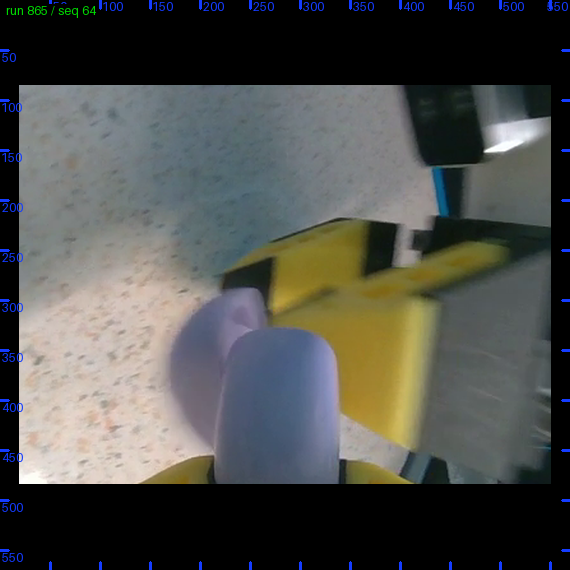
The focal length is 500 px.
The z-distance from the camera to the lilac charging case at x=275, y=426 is 0.07 m.
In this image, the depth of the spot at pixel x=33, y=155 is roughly 0.15 m.
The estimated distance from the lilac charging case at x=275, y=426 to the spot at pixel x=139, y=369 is 0.11 m.
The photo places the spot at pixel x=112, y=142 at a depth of 0.17 m.
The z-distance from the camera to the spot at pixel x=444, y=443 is 0.12 m.
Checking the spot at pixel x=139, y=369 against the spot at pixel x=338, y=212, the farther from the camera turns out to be the spot at pixel x=338, y=212.
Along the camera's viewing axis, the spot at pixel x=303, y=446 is 0.07 m out.
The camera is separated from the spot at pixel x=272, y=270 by 0.18 m.
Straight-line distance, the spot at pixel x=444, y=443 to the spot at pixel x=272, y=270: 0.09 m.
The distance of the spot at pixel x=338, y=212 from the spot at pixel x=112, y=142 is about 0.18 m.
